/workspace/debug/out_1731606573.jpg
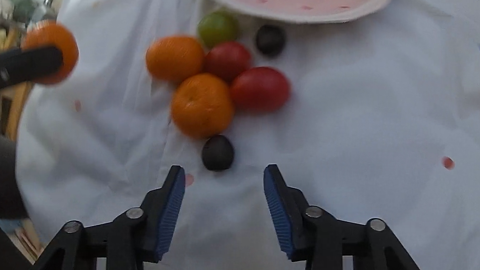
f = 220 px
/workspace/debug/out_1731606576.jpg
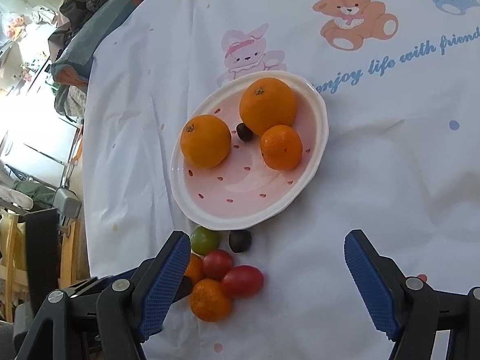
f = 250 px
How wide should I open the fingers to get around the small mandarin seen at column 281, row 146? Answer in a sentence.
It measures about 1.6 inches.

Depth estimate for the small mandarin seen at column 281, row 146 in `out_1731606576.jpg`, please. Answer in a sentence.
It's 9.0 inches away.

